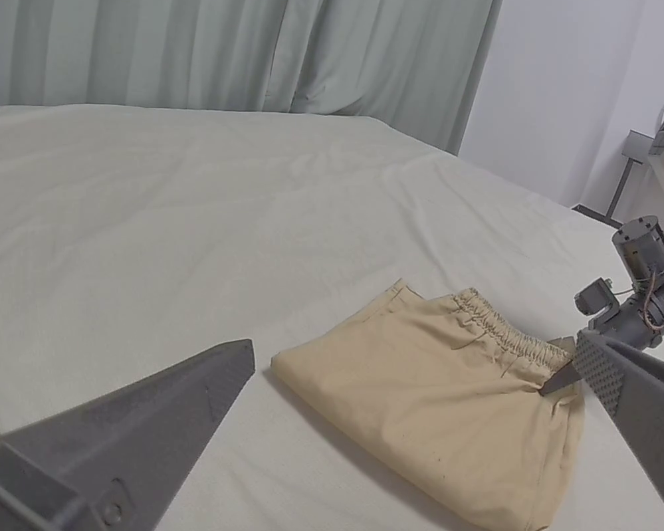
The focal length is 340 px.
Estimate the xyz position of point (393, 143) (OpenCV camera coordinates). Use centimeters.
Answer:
(22.1, -45.2, 122.1)

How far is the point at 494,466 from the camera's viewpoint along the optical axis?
0.242 m

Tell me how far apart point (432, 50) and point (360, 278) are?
1.595m

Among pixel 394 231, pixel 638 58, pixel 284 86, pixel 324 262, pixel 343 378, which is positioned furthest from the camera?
pixel 638 58

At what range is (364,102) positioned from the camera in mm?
1507

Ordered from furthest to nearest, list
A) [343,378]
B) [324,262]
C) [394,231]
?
[394,231], [324,262], [343,378]

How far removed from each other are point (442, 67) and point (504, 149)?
2.258ft

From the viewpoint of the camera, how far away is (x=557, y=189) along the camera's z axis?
1.810m

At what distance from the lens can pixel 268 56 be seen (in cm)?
113.6

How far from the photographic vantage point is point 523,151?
1.857m

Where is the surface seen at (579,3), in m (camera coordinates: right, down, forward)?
(1.405, -1.468, 1.271)

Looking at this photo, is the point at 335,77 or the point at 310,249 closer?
the point at 310,249

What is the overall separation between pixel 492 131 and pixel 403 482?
2.157m

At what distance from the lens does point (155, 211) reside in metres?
0.518

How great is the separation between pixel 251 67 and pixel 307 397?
1221 millimetres

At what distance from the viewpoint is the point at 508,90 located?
5.744ft

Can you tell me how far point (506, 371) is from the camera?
13.51 inches

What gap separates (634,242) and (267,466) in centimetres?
40.2

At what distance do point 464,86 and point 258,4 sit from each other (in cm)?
135.4

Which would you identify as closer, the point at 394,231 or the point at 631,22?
the point at 394,231

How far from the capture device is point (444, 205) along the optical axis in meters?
0.773

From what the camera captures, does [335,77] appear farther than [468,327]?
Yes

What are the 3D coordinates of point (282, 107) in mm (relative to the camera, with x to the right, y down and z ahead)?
(-214, -612, 1288)
